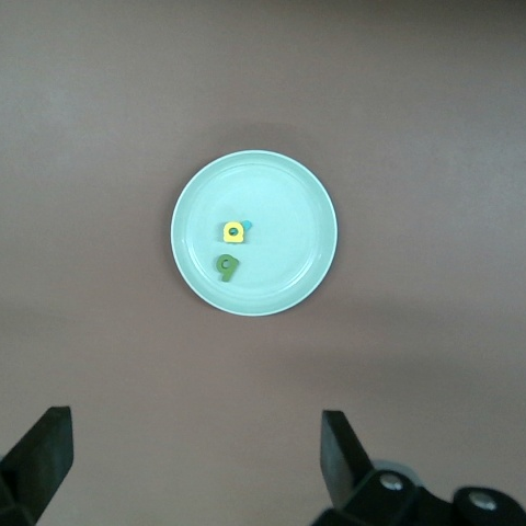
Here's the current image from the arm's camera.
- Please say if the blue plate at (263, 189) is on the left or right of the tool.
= right
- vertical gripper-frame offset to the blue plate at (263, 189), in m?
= up by 0.110
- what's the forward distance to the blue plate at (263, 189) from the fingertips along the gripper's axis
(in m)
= 0.366
